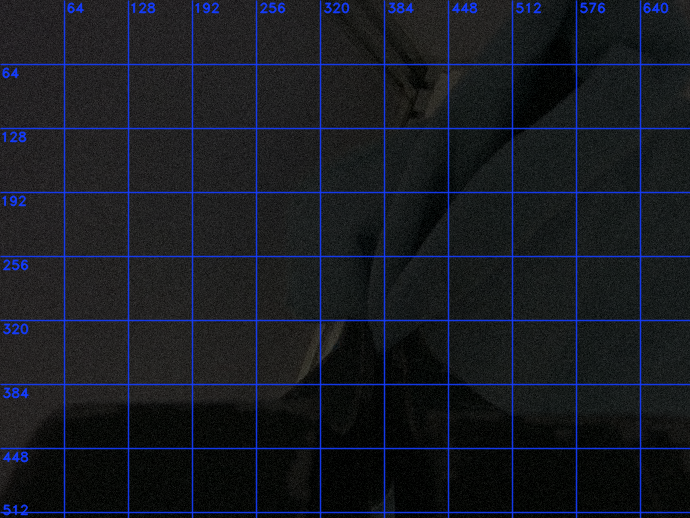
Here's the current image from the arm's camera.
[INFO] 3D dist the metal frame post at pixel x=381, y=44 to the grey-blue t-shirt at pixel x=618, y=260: 27 cm.
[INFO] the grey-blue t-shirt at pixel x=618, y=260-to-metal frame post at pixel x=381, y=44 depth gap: 16 cm.
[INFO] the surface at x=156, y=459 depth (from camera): 3 cm.
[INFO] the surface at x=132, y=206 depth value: 30 cm.
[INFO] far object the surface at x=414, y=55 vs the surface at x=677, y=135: The surface at x=414, y=55.
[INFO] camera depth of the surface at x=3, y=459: 28 cm.
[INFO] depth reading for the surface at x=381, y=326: 12 cm.
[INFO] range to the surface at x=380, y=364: 10 cm.
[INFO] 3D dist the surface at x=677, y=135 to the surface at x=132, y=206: 33 cm.
